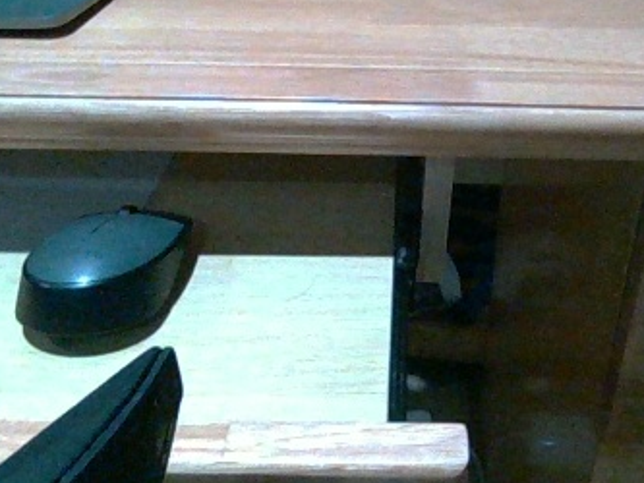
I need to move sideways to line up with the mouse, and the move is 13.2 cm to the left.
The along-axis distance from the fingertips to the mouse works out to 17.5 cm.
